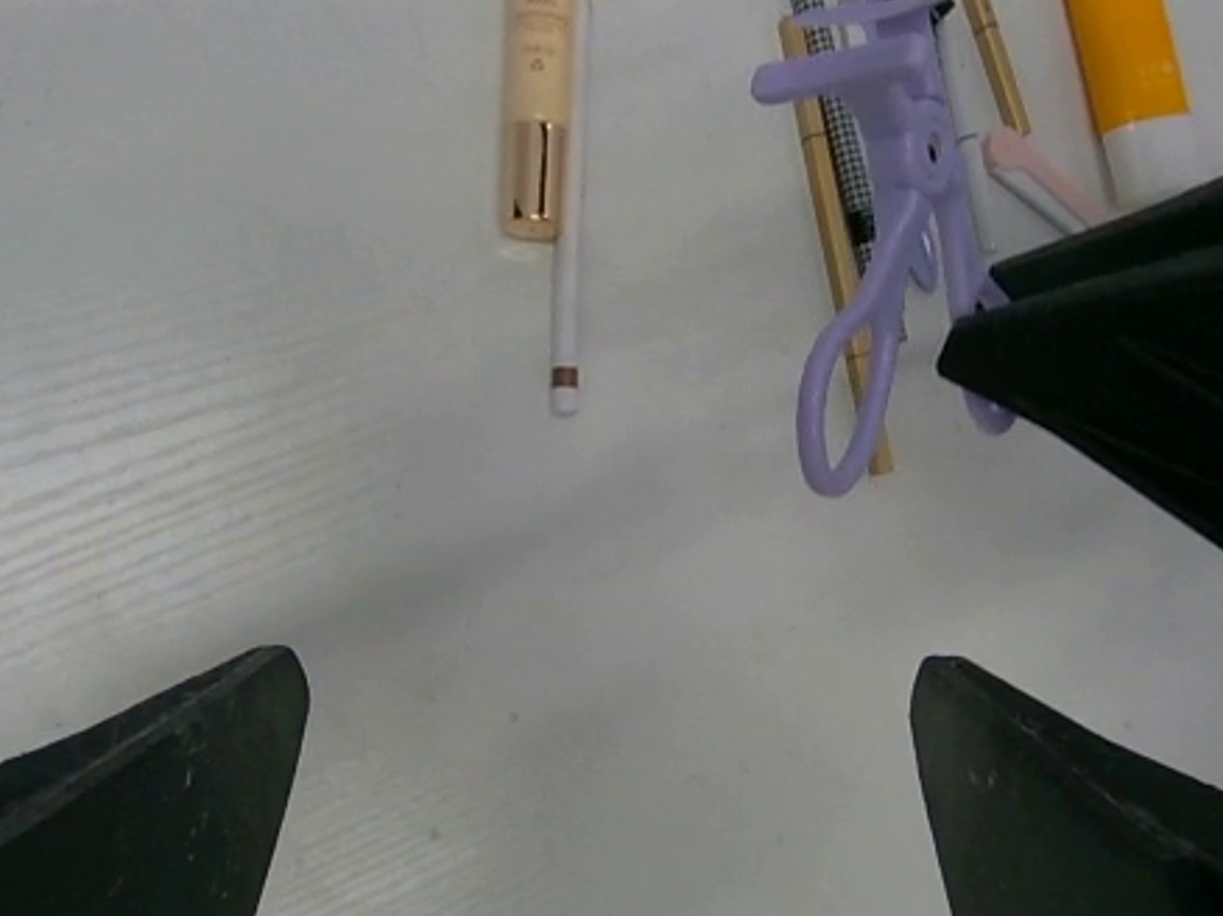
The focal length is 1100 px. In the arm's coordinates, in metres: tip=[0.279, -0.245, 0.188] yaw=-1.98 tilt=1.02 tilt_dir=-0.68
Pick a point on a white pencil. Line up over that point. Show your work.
White pencil: pixel (568, 247)
Spot straight below the gripper: (387, 653)
Gap right in the image: about 0.049 m
Gap up in the image: about 0.119 m
Image right, in the arm's axes = (cos(yaw), sin(yaw)) = (cos(-1.98), sin(-1.98)) = (-0.398, -0.917)
Image up, in the arm's axes = (-sin(yaw), cos(yaw)) = (0.917, -0.398)
Move = gap right * image right + gap up * image up = 0.049 * (-0.398, -0.917) + 0.119 * (0.917, -0.398) = (0.090, -0.092) m
Target = tip + move = (0.279, -0.245) + (0.090, -0.092) = (0.369, -0.337) m
Distance to move = sqrt(0.090^2 + (-0.092)^2) = 0.129 m
Lined up before moving (within 0.02 m)? 0.129 >= 0.02, so no
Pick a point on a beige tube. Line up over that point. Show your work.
Beige tube: pixel (531, 51)
Spot straight below the gripper: (387, 653)
Gap right in the image: about 0.032 m
Gap up in the image: about 0.170 m
Image right, in the arm's axes = (cos(yaw), sin(yaw)) = (cos(-1.98), sin(-1.98)) = (-0.398, -0.917)
Image up, in the arm's axes = (-sin(yaw), cos(yaw)) = (0.917, -0.398)
Move = gap right * image right + gap up * image up = 0.032 * (-0.398, -0.917) + 0.170 * (0.917, -0.398) = (0.143, -0.097) m
Target = tip + move = (0.279, -0.245) + (0.143, -0.097) = (0.422, -0.342) m
Distance to move = sqrt(0.143^2 + (-0.097)^2) = 0.173 m
Lined up before moving (within 0.02 m)? 0.173 >= 0.02, so no
